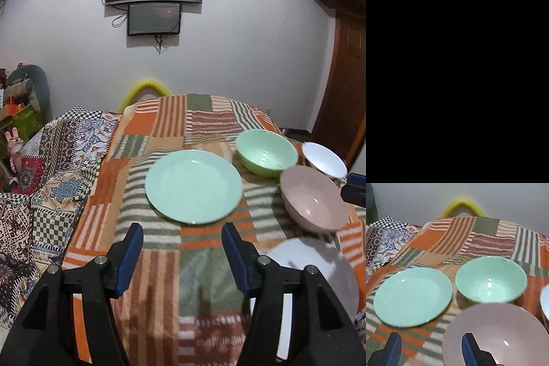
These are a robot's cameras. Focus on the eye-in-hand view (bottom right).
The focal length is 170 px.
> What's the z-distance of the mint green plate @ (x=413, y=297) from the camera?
The camera sees the mint green plate @ (x=413, y=297) at a depth of 14.7 inches.
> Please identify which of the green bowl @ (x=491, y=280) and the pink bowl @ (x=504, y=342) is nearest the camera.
Between the green bowl @ (x=491, y=280) and the pink bowl @ (x=504, y=342), the one more in the foreground is the pink bowl.
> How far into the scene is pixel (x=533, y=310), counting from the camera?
The distance between the lens and pixel (x=533, y=310) is 12.2 inches.
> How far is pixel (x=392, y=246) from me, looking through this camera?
The depth at pixel (x=392, y=246) is 31.6 inches.
